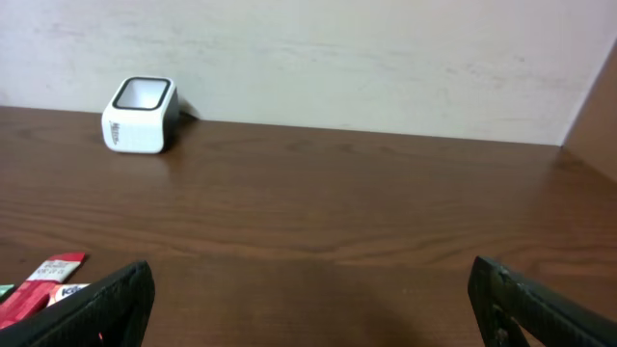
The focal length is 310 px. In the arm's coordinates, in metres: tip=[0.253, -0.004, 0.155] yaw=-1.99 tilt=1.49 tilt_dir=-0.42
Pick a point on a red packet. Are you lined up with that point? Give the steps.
Red packet: pixel (26, 302)
Spot straight below the gripper: below the picture
Gap right in the picture ≈ -0.215 m
Gap up in the picture ≈ 0.097 m
Picture right, in the arm's axes = (cos(yaw), sin(yaw)) = (cos(-1.99), sin(-1.99)) = (-0.407, -0.913)
Picture up, in the arm's axes = (-sin(yaw), cos(yaw)) = (0.913, -0.407)
Move = gap right * picture right + gap up * picture up = -0.215 * (-0.407, -0.913) + 0.097 * (0.913, -0.407) = (0.176, 0.157) m
Goal = tip + move = (0.253, -0.004) + (0.176, 0.157) = (0.429, 0.153) m
Distance to move = sqrt(0.176^2 + 0.157^2) = 0.236 m
Lined up (within 0.02 m)? 0.236 >= 0.02, so no
